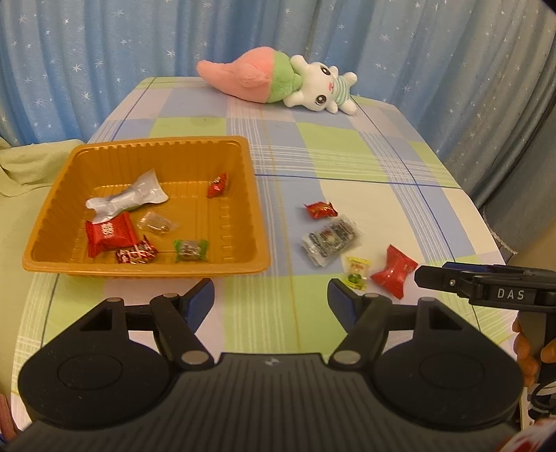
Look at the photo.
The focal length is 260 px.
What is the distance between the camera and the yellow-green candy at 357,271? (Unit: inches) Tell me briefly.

The camera is 12.3 in from the yellow-green candy at 357,271.

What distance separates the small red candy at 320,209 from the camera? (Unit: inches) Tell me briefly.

Looks like 14.2 in.

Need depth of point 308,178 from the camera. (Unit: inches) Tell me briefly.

Around 16.7 in.

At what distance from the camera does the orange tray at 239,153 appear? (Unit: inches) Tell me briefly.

Depth: 13.7 in.

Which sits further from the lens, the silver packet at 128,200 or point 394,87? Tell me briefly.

Point 394,87 is the farther one.

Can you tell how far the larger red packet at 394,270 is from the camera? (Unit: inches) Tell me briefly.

The camera is 11.7 in from the larger red packet at 394,270.

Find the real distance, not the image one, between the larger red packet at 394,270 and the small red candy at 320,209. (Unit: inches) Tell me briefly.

The distance is about 5.3 in.

